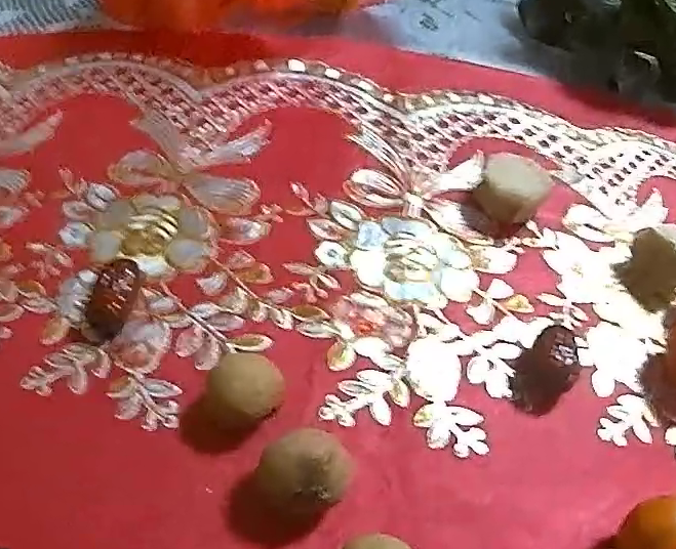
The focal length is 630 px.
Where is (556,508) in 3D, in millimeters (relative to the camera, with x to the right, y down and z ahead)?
(78, 80, 200)

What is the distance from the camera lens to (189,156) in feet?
0.938

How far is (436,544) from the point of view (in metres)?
0.187

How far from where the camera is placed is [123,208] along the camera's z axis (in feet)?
0.853

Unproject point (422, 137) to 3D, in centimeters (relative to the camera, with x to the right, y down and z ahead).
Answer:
(4.3, -7.1, 31.6)

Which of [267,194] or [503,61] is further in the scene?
[503,61]

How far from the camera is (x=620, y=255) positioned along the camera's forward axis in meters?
0.285

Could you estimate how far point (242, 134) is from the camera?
300mm

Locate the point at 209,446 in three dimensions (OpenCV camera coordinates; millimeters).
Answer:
(-42, 56, 199)

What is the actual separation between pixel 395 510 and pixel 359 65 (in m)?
0.253

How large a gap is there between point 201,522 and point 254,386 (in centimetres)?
4.7

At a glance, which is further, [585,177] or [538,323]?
[585,177]

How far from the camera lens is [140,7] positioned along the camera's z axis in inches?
13.46

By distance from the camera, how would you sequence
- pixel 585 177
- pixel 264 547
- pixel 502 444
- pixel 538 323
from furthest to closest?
pixel 585 177, pixel 538 323, pixel 502 444, pixel 264 547

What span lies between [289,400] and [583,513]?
0.370ft

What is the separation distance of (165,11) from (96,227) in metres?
0.169

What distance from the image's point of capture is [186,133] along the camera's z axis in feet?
0.972

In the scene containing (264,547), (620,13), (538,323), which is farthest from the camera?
(620,13)

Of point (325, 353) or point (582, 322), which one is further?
point (582, 322)

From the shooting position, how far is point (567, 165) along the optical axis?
0.324 m

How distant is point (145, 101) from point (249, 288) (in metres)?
0.134

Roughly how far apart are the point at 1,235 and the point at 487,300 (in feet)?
0.682

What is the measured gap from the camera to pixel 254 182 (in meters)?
0.279
